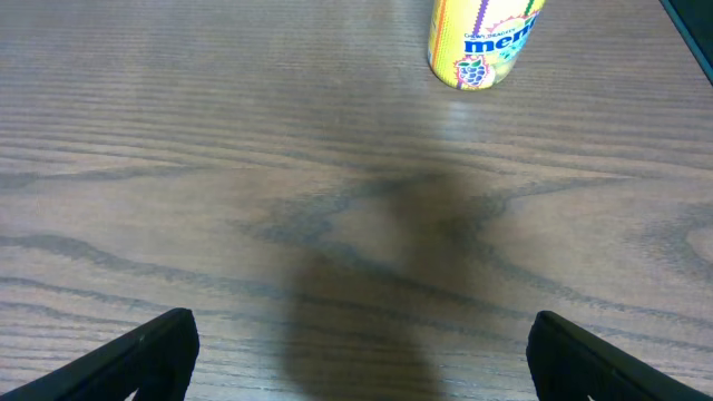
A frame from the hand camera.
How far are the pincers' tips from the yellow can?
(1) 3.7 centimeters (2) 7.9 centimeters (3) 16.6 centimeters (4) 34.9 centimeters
(3) 16.6 centimeters
